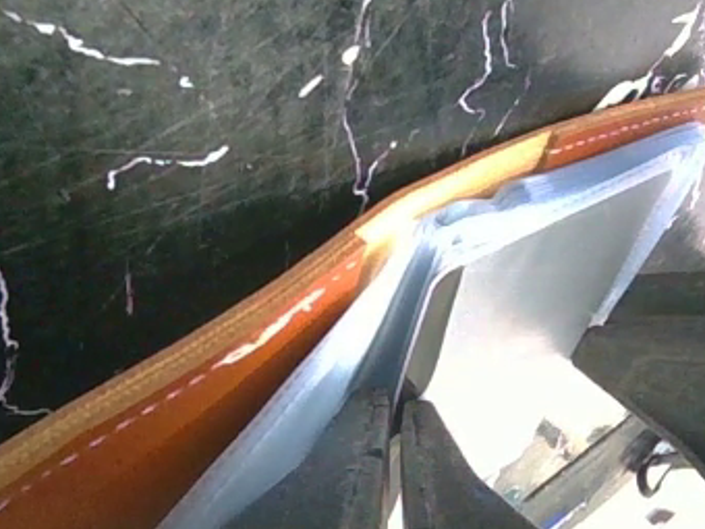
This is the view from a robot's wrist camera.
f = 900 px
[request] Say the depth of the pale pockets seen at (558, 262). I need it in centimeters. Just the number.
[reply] 15
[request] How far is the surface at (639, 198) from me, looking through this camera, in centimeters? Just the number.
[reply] 15
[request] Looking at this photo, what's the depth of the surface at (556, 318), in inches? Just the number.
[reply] 7
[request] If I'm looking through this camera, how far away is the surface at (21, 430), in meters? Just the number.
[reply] 0.09
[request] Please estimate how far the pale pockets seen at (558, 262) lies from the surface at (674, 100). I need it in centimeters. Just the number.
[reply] 4
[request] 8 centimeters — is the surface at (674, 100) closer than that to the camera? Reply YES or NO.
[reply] NO.
